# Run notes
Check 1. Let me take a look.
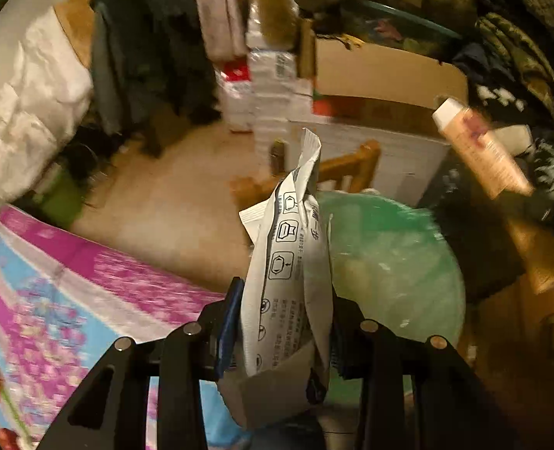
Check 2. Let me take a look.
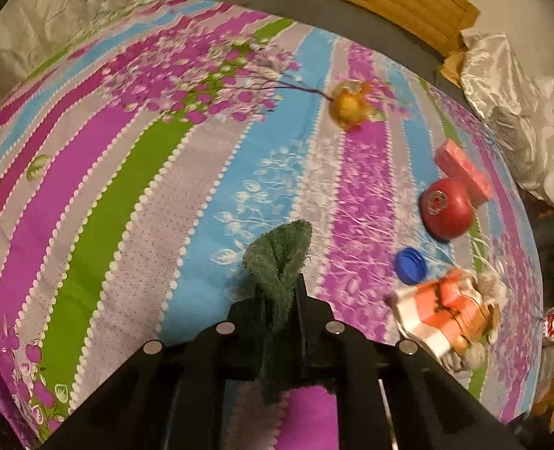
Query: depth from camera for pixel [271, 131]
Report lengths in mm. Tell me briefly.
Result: It's roughly 260 mm from the lens.
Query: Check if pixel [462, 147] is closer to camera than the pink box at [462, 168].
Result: no
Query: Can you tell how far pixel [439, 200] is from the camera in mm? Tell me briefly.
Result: Roughly 242 mm.
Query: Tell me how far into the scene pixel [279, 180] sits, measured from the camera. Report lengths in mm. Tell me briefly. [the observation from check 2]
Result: 229 mm from the camera.
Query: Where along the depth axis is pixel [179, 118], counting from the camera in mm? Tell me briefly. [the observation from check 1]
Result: 1241 mm from the camera.
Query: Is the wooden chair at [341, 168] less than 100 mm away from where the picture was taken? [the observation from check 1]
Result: no
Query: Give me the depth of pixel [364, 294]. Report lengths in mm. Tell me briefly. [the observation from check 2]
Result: Pixel [364, 294] sits about 196 mm away.
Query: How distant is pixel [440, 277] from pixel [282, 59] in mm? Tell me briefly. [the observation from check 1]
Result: Somewhere around 799 mm.
